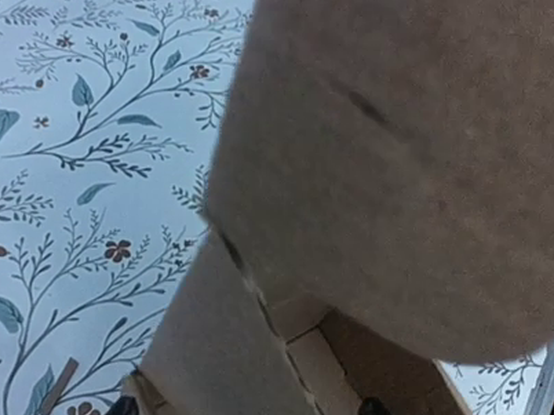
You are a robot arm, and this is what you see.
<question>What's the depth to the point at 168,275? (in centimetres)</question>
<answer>That's 23 centimeters.</answer>
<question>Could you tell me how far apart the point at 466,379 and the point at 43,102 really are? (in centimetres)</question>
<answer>Roughly 31 centimeters in a straight line.</answer>
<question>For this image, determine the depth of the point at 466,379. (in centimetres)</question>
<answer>The camera is 25 centimeters from the point at 466,379.</answer>
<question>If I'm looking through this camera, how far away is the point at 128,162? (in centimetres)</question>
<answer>27 centimeters from the camera.</answer>
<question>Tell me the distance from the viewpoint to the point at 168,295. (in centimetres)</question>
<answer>Around 23 centimeters.</answer>
